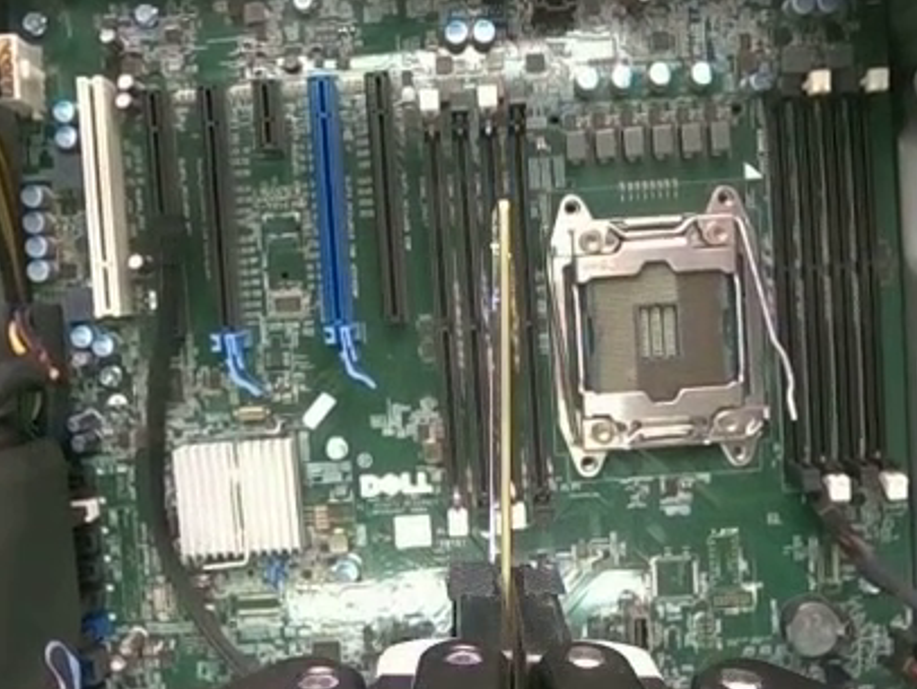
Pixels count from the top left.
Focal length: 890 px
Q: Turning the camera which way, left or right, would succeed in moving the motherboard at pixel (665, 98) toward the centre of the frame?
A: right
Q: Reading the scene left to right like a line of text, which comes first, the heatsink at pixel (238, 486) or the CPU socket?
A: the heatsink
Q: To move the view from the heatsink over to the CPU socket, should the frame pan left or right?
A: right
